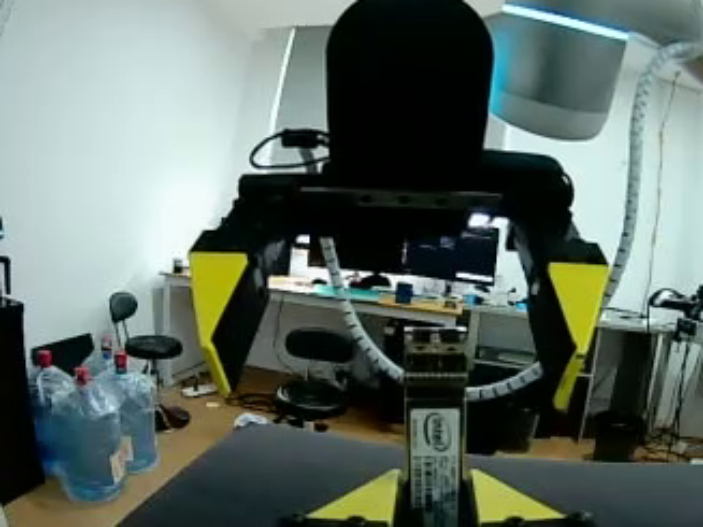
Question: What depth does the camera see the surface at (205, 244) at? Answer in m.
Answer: 0.14

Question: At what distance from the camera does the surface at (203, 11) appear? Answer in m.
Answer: 2.56

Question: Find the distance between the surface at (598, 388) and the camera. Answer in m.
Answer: 2.40

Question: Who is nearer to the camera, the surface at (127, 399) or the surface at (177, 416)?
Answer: surface at (127, 399)

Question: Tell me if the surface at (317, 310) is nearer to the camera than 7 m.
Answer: yes

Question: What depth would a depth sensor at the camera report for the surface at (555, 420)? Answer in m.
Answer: 2.39

